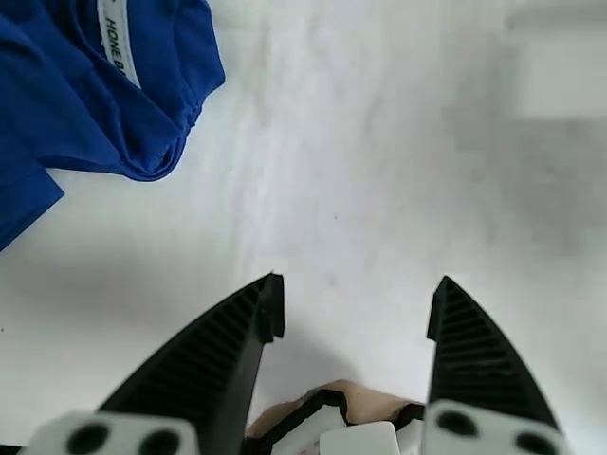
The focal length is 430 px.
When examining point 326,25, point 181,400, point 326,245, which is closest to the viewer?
point 181,400

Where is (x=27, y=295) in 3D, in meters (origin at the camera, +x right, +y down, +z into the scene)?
(-0.144, 0.035, 0.224)

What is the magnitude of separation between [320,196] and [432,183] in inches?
2.06

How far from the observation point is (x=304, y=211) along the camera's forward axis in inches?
8.02

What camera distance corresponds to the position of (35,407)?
0.26 m

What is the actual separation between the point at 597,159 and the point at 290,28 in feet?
0.48

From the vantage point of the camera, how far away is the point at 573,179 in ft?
0.65

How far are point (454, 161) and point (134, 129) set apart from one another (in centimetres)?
13.6

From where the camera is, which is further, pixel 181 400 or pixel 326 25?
pixel 326 25

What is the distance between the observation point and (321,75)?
0.584 ft

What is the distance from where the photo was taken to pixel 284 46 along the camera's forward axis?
173 millimetres

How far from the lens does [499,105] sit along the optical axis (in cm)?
18.3

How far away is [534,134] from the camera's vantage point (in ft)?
0.62

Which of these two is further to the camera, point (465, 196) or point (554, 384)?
point (554, 384)

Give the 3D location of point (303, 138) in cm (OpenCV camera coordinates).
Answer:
(0.0, -3.9, 18.9)

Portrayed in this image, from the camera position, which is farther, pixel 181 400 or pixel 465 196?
pixel 465 196

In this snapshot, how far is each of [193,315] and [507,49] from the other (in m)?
0.19

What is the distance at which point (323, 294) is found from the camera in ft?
0.73

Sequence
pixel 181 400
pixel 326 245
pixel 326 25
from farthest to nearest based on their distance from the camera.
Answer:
pixel 326 245 → pixel 326 25 → pixel 181 400

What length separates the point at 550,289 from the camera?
22.2 centimetres

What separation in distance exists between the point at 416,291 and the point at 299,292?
6.1cm

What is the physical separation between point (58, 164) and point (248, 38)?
0.313 feet

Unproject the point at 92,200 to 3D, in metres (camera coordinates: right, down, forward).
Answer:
(-0.099, -0.013, 0.202)
